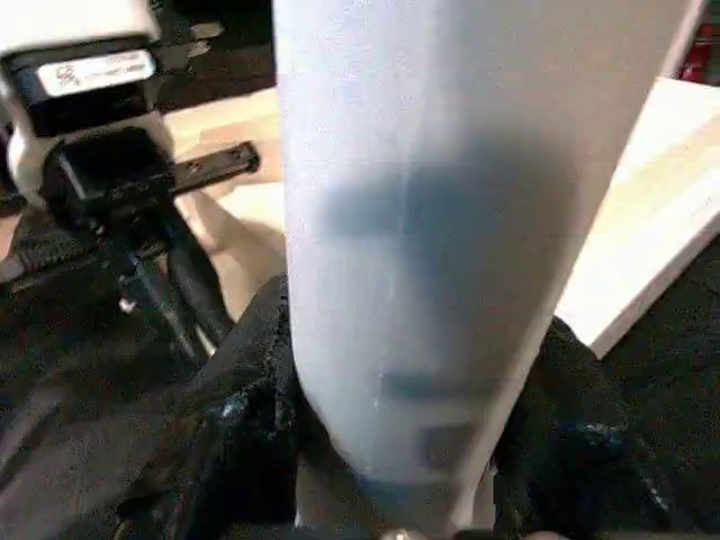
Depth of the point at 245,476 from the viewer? 0.061 meters.
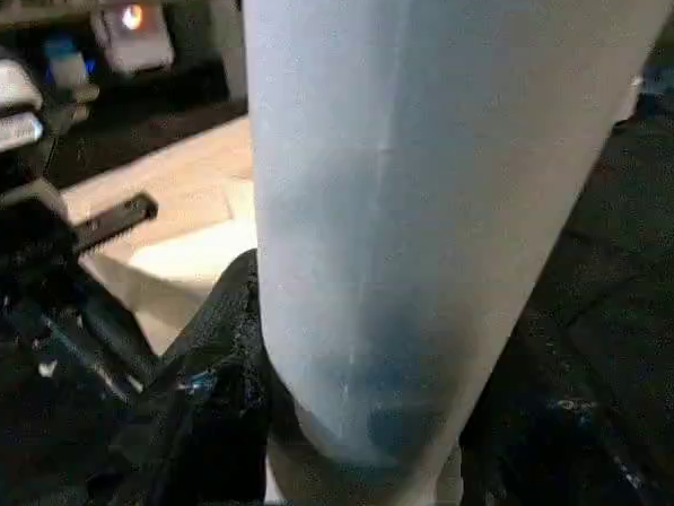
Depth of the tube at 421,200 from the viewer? 0.047 meters.
